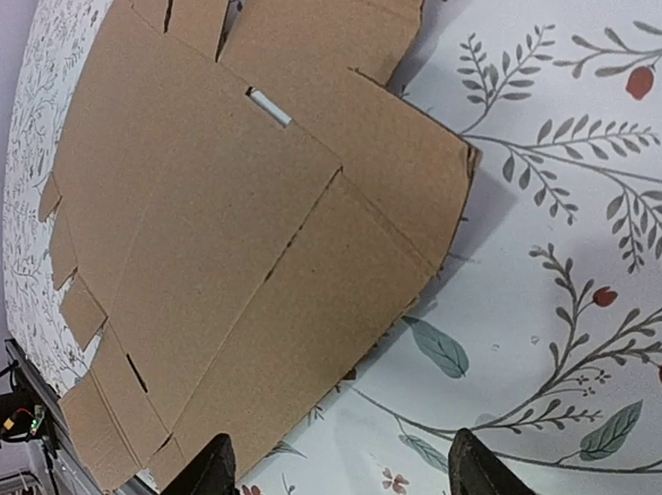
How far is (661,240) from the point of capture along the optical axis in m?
0.075

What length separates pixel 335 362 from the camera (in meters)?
0.131

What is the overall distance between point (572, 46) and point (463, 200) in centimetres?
5.8

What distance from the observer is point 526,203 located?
0.316 ft

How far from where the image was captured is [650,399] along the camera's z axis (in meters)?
0.076

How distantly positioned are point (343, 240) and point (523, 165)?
6.2 cm

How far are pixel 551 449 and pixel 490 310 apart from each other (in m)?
0.048

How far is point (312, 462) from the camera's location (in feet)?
0.455

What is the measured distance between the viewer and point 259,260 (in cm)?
15.0

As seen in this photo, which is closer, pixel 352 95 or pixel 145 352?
pixel 352 95

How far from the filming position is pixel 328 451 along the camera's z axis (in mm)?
134

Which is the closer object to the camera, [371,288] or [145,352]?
[371,288]

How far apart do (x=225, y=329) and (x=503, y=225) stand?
0.120m

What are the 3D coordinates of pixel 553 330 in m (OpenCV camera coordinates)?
(0.061, 0.023, 0.092)

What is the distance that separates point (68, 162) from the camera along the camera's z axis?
277 mm

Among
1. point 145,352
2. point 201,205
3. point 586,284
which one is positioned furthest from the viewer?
point 145,352

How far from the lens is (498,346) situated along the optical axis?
0.332 feet

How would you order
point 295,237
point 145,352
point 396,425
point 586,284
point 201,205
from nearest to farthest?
point 586,284, point 396,425, point 295,237, point 201,205, point 145,352

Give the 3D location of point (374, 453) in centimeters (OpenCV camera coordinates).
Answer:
(1.5, 7.3, 12.3)

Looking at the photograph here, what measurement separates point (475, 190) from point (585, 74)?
0.048m

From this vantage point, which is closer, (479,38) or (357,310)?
(479,38)

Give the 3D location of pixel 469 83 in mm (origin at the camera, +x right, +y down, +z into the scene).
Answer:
(41, -49, 104)

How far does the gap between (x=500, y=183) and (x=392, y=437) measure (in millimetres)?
89
